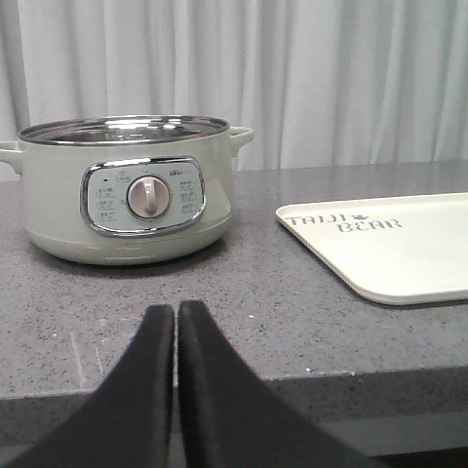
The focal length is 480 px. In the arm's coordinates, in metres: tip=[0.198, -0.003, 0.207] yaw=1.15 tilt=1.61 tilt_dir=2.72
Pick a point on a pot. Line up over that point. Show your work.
Pot: at (127, 210)
Spot straight below the gripper: below the picture
Gap right in the picture: about -0.038 m
Gap up in the picture: about 0.318 m
Picture right, in the arm's axes = (cos(yaw), sin(yaw)) = (cos(1.15), sin(1.15)) = (0.408, 0.913)
Picture up, in the arm's axes = (-sin(yaw), cos(yaw)) = (-0.913, 0.408)
Move = gap right * picture right + gap up * picture up = -0.038 * (0.408, 0.913) + 0.318 * (-0.913, 0.408) = (-0.306, 0.095) m
Target = tip + move = (0.198, -0.003) + (-0.306, 0.095) = (-0.108, 0.092) m
Distance to move = sqrt((-0.306)^2 + 0.095^2) = 0.320 m
Lined up to begin with (within 0.02 m)? 0.320 >= 0.02, so no
